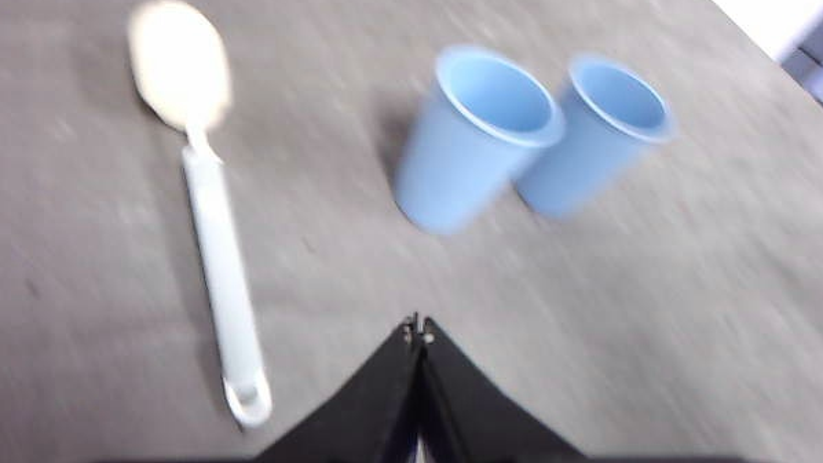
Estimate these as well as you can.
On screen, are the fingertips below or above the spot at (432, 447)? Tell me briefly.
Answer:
In the photo, the fingertips are above the spot at (432, 447).
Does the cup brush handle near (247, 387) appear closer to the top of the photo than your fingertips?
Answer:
No.
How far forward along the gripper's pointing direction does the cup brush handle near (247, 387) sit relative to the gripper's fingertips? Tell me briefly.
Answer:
Around 5.6 inches forward.
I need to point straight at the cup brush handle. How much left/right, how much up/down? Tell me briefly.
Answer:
3.3 inches to the left and 4.5 inches down, roughly.
